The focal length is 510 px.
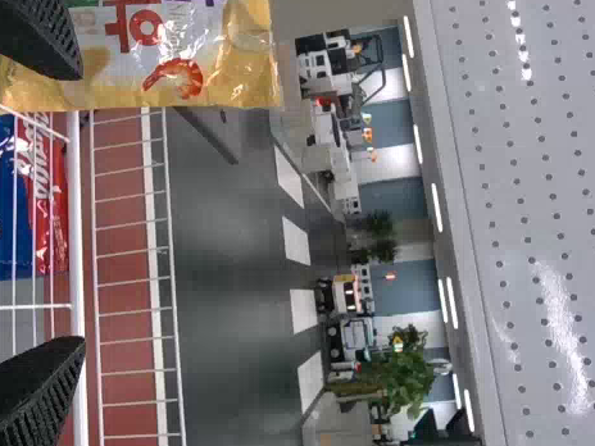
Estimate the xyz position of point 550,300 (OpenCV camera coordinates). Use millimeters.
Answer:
(193, 59, 391)

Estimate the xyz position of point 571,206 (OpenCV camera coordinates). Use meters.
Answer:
(0.215, -0.013, 0.400)

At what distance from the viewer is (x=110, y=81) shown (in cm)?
41.5

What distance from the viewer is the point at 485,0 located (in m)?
0.436

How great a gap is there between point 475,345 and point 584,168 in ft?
0.543

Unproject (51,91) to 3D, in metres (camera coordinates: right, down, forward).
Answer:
(-0.206, -0.111, 0.414)

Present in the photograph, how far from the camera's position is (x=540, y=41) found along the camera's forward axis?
425 mm

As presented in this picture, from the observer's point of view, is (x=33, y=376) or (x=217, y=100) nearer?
(x=33, y=376)

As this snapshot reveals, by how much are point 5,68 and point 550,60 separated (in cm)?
45.0

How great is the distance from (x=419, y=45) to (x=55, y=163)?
1.159 feet

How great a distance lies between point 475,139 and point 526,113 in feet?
0.154

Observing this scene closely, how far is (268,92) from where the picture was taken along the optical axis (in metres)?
0.455

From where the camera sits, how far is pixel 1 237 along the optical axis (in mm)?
430

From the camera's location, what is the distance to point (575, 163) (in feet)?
1.329

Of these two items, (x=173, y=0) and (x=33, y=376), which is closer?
(x=33, y=376)

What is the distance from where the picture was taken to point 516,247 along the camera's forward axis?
40.3 cm

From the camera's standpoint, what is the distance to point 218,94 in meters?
0.450

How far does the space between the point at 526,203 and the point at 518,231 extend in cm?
2.4

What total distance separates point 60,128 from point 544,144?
439mm

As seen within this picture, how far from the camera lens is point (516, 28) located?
0.429 m

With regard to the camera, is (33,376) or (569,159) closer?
(33,376)
